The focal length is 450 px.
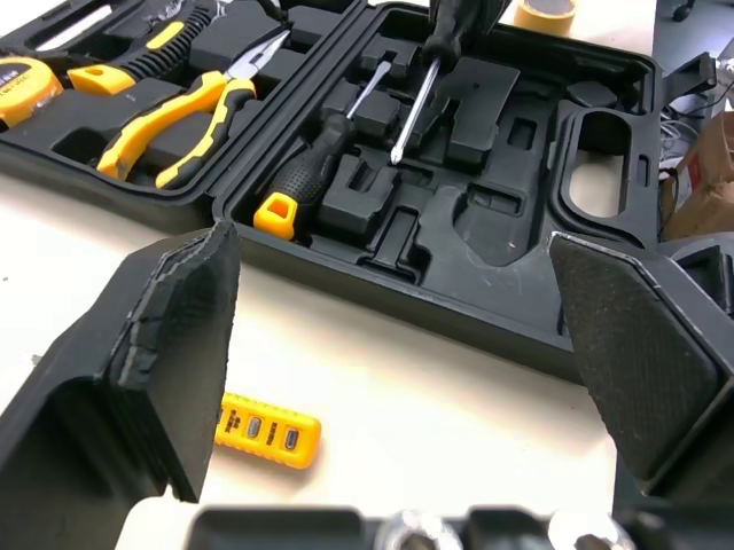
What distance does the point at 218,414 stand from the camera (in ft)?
0.266

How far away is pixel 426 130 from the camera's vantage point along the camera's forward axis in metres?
0.252

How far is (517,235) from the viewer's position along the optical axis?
8.89 inches

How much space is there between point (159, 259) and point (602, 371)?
0.078 meters

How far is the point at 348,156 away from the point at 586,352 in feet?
0.573

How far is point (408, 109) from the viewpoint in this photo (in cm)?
27.7

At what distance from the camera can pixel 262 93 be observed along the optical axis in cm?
27.2

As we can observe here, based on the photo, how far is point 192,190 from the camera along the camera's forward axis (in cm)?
20.9

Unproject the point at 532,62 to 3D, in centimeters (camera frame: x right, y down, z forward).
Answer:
(11.1, -14.2, 30.1)

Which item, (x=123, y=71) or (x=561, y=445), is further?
(x=123, y=71)

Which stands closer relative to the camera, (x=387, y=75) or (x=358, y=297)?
(x=358, y=297)

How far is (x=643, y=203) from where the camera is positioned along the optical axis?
21.2 cm

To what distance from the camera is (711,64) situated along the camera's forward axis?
0.832 feet

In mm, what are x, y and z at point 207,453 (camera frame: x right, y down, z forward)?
(-27, 30, 74)

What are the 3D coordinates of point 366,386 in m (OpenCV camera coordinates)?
(-0.001, 0.049, 0.195)

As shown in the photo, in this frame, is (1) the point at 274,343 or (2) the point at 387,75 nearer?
(1) the point at 274,343

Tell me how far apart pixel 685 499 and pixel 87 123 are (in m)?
0.278

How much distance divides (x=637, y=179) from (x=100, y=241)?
0.931 ft

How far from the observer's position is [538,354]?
180mm

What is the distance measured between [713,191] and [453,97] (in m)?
1.307

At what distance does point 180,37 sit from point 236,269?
0.831 feet
